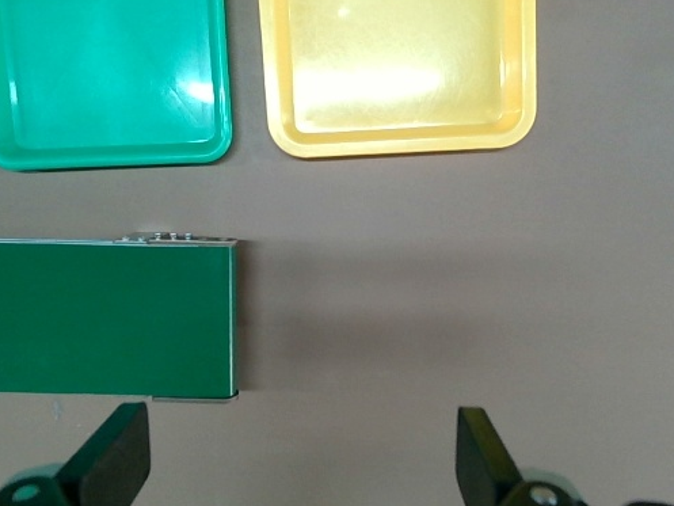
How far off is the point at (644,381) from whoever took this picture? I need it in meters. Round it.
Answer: Its depth is about 0.58 meters.
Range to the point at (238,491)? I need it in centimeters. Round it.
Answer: Its depth is about 61 centimeters.
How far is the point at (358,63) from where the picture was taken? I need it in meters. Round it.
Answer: The point at (358,63) sits about 0.53 meters away.
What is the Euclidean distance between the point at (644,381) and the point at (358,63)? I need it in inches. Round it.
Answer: Roughly 18 inches.
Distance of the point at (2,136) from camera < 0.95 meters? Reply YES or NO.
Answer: YES.
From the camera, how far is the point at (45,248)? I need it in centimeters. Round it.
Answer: Depth: 49 centimeters.
